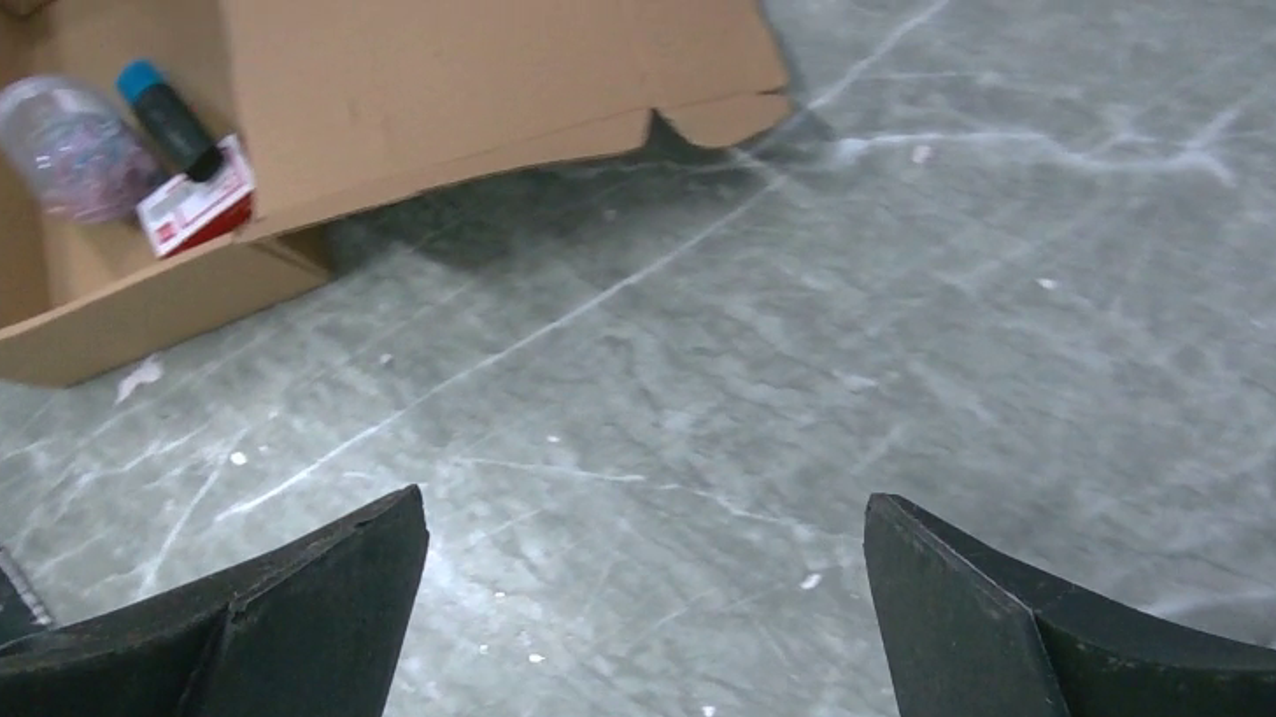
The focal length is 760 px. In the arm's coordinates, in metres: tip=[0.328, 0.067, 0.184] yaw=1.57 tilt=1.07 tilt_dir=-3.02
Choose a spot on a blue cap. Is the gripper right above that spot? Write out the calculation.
Blue cap: pixel (142, 78)
Spot straight below the gripper: (762, 539)
Gap right in the picture ≈ -0.332 m
Gap up in the picture ≈ 0.253 m
Picture right, in the arm's axes = (cos(yaw), sin(yaw)) = (cos(1.57), sin(1.57)) = (0.001, 1.000)
Picture up, in the arm's axes = (-sin(yaw), cos(yaw)) = (-1.000, 0.001)
Move = gap right × picture right + gap up × picture up = -0.332 × (0.001, 1.000) + 0.253 × (-1.000, 0.001) = (-0.253, -0.332) m
Target = tip + move = (0.328, 0.067) + (-0.253, -0.332) = (0.075, -0.265) m
Distance to move = √((-0.253)² + (-0.332)²) = 0.417 m
Lined up (within 0.02 m)? 0.417 ≥ 0.02, so no
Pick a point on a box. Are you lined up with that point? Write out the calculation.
Box: pixel (384, 97)
Spot straight below the gripper: (762, 539)
Gap right in the picture ≈ -0.156 m
Gap up in the picture ≈ 0.194 m
Picture right, in the arm's axes = (cos(yaw), sin(yaw)) = (cos(1.57), sin(1.57)) = (0.001, 1.000)
Picture up, in the arm's axes = (-sin(yaw), cos(yaw)) = (-1.000, 0.001)
Move = gap right × picture right + gap up × picture up = -0.156 × (0.001, 1.000) + 0.194 × (-1.000, 0.001) = (-0.194, -0.156) m
Target = tip + move = (0.328, 0.067) + (-0.194, -0.156) = (0.134, -0.089) m
Distance to move = √((-0.194)² + (-0.156)²) = 0.249 m
Lined up (within 0.02 m)? 0.249 ≥ 0.02, so no
